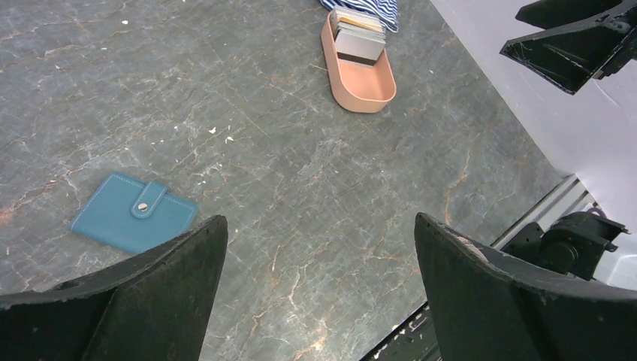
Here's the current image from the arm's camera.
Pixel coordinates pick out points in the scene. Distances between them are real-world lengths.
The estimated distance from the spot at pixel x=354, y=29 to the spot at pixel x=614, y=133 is 53.1 centimeters.
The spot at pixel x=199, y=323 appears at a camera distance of 11.4 centimeters.
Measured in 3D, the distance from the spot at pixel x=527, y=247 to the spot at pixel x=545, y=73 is 29.7 centimeters.
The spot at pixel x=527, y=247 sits 50.1 centimeters from the camera.
